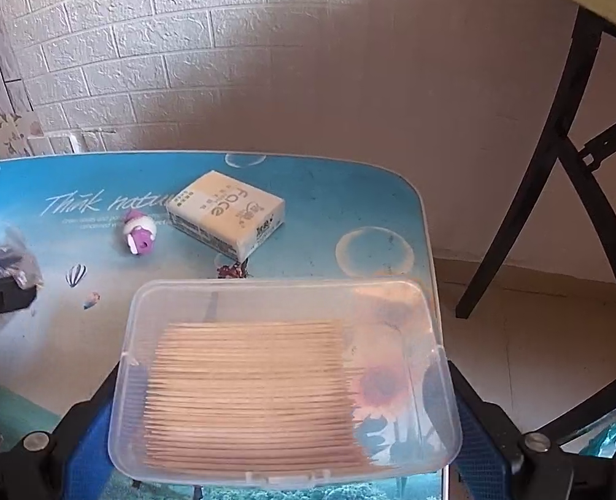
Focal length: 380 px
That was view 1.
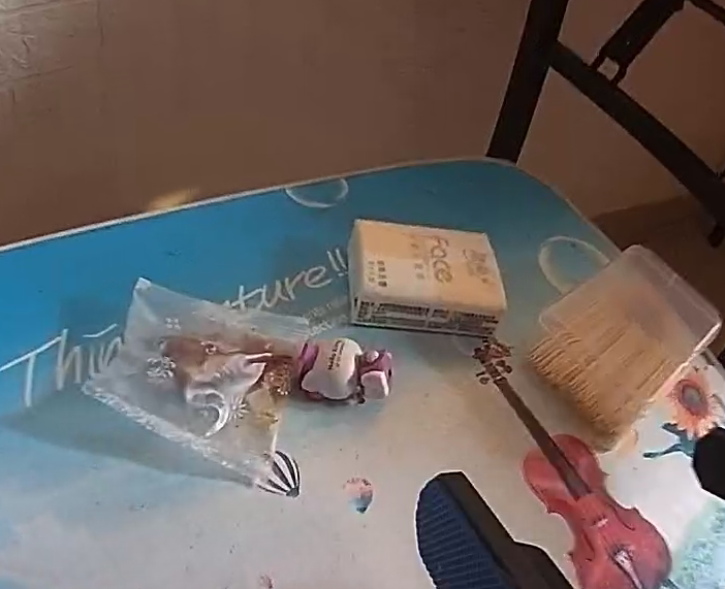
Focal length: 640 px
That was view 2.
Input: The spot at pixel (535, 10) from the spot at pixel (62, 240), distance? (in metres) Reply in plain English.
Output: A straight line from the spot at pixel (535, 10) to the spot at pixel (62, 240) would be 0.581 metres long.
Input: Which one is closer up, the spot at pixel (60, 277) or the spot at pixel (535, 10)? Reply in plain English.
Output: Between the spot at pixel (535, 10) and the spot at pixel (60, 277), the nearer to the camera turns out to be the spot at pixel (60, 277).
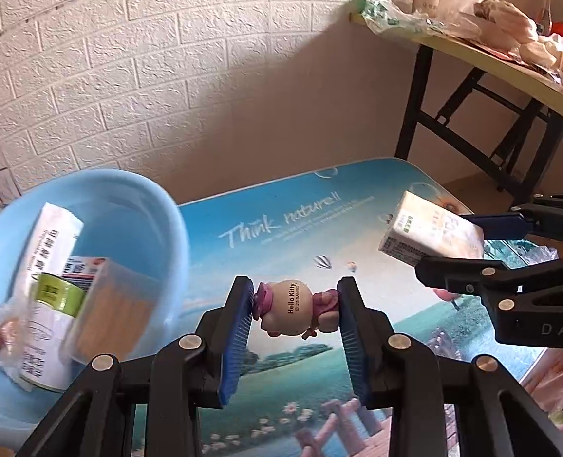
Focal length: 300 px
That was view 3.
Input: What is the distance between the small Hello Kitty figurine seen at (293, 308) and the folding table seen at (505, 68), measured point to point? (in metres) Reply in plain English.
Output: The vector from the small Hello Kitty figurine seen at (293, 308) to the folding table seen at (505, 68) has a length of 0.432 metres.
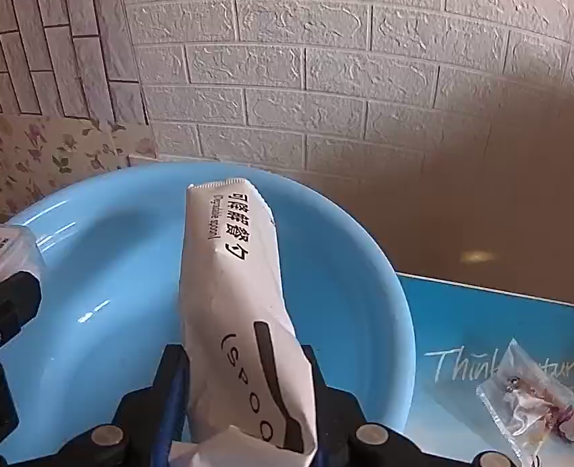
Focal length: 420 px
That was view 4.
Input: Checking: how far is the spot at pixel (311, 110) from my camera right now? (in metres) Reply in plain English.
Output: By my estimate, the spot at pixel (311, 110) is 0.643 metres from the camera.
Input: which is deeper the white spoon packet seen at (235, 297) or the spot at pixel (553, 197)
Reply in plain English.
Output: Out of the white spoon packet seen at (235, 297) and the spot at pixel (553, 197), the one further from the camera is the spot at pixel (553, 197).
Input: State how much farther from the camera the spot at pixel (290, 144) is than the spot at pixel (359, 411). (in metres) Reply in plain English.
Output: The spot at pixel (290, 144) is farther from the camera than the spot at pixel (359, 411) by 0.607 metres.
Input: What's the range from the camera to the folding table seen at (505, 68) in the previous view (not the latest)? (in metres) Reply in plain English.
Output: By my estimate, the folding table seen at (505, 68) in the previous view (not the latest) is 0.284 metres from the camera.
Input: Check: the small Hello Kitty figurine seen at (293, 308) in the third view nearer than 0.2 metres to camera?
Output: Yes
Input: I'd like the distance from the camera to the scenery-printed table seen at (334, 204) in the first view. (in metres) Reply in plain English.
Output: The camera's distance to the scenery-printed table seen at (334, 204) in the first view comes out to 0.265 metres.
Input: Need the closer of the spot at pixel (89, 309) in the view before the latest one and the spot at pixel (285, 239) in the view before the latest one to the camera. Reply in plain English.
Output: Of the spot at pixel (285, 239) in the view before the latest one and the spot at pixel (89, 309) in the view before the latest one, the one nearer the lens is the spot at pixel (89, 309) in the view before the latest one.
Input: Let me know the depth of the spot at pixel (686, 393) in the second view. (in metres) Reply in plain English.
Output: The spot at pixel (686, 393) in the second view sits 0.273 metres from the camera.
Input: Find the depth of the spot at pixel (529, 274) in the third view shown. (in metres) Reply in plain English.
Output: The photo places the spot at pixel (529, 274) in the third view shown at a depth of 0.099 metres.
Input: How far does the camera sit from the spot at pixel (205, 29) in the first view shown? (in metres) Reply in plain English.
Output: By my estimate, the spot at pixel (205, 29) in the first view shown is 0.535 metres from the camera.
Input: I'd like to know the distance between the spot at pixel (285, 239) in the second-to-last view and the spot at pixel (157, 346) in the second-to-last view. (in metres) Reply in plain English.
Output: A straight line from the spot at pixel (285, 239) in the second-to-last view to the spot at pixel (157, 346) in the second-to-last view would be 0.203 metres long.
